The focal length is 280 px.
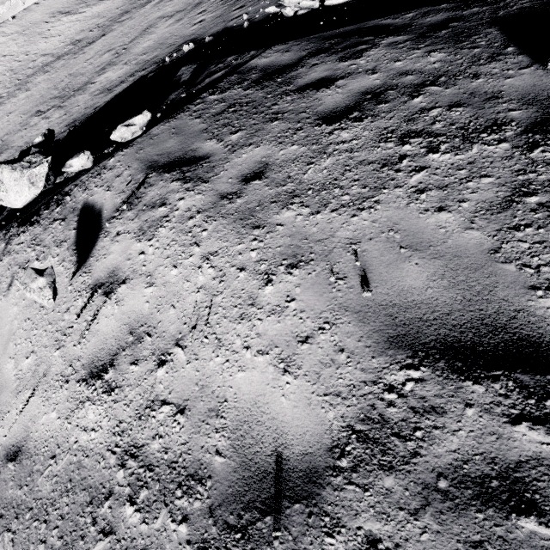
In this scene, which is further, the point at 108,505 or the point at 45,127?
the point at 45,127

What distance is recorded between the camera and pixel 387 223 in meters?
2.46

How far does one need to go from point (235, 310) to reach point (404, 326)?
4.68ft

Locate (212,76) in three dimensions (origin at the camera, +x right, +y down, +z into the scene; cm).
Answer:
(-146, -466, 646)

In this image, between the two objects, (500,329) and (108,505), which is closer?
(500,329)

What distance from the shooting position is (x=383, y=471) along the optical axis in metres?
1.68

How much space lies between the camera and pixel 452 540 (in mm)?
1428

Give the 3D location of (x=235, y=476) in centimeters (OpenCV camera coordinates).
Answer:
(-29, 147, 201)

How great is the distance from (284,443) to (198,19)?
115ft

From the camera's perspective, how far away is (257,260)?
2666 mm

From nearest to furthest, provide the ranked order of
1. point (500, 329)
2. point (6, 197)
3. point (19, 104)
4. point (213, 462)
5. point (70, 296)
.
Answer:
point (500, 329)
point (213, 462)
point (70, 296)
point (6, 197)
point (19, 104)

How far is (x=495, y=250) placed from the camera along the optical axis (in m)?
2.06

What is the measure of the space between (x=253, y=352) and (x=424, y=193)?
6.85ft

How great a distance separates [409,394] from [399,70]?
4.11m

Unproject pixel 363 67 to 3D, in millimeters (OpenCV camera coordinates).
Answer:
(1301, -3036, 4023)

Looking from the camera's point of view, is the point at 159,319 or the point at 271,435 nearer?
the point at 271,435

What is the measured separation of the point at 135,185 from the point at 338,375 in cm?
390

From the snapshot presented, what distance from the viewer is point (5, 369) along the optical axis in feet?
12.2

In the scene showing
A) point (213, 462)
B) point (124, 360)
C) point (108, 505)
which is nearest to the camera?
point (213, 462)

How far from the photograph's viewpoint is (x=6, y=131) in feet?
109

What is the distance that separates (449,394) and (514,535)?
0.65 m

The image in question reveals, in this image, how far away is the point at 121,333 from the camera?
3.06 meters

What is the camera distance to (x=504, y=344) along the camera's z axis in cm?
174
